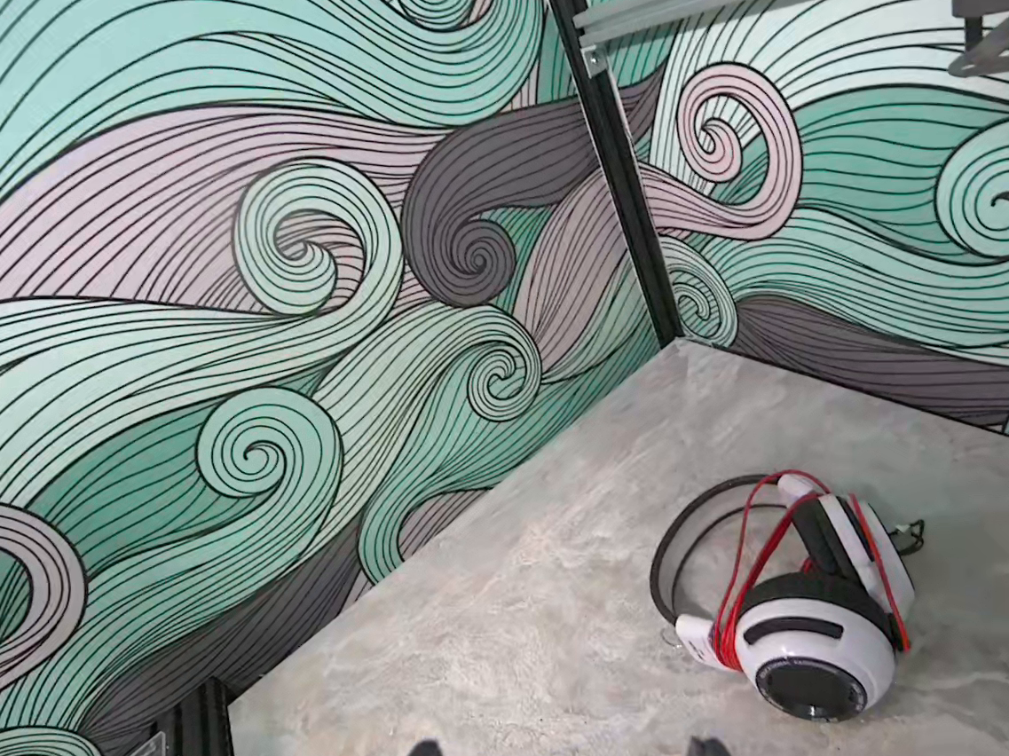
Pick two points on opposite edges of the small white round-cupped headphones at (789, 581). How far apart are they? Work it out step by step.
Physical span ≈ 14.3 cm
Endpoints: (749, 679), (828, 489)
Span in pixels = √((828 - 749)² + (679 - 489)²) = 206 px
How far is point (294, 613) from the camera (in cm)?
74.1
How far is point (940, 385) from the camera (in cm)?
58.8
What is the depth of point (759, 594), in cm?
40.5
